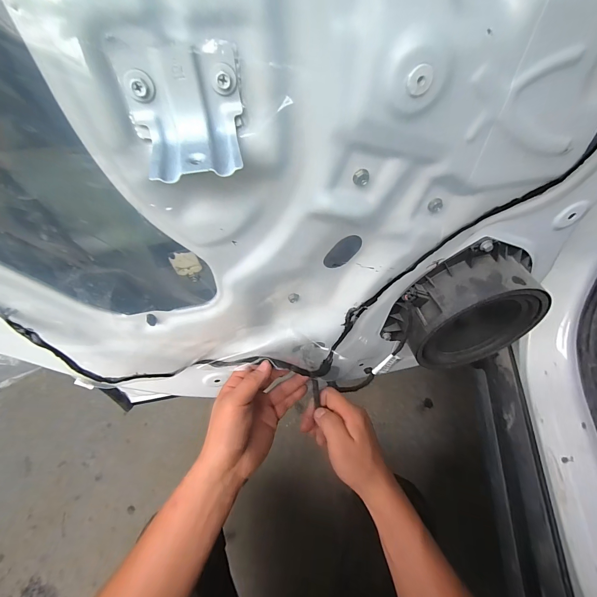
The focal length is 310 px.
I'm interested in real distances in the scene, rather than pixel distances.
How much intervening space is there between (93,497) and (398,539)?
0.873 metres

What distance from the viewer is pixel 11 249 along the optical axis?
221mm

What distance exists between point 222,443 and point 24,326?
0.210m

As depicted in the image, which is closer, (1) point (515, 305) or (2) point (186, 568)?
(2) point (186, 568)

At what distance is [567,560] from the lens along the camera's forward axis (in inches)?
15.02

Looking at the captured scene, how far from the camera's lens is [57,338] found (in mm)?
296

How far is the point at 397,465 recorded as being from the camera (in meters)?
0.834

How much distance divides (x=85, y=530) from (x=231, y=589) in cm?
52.7

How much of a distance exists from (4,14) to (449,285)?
1.204 ft

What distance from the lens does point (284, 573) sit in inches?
26.38

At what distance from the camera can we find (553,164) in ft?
0.825

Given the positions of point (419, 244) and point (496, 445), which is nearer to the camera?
point (419, 244)

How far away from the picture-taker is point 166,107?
0.586ft

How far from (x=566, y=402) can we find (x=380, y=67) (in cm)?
57.0

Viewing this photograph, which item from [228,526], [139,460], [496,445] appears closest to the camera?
[496,445]

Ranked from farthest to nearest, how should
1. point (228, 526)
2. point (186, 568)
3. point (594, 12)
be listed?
point (228, 526)
point (186, 568)
point (594, 12)

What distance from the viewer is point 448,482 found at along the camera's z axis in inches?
30.45

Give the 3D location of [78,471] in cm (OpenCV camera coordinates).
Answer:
(-61.6, 48.4, 85.3)

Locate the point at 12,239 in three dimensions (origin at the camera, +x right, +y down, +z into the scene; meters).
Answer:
(-0.200, -0.042, 0.213)

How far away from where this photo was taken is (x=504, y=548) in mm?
449

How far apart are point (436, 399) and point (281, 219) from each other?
0.873 metres

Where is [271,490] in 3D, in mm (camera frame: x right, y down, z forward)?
(-71, 501, 795)

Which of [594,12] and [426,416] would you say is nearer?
[594,12]
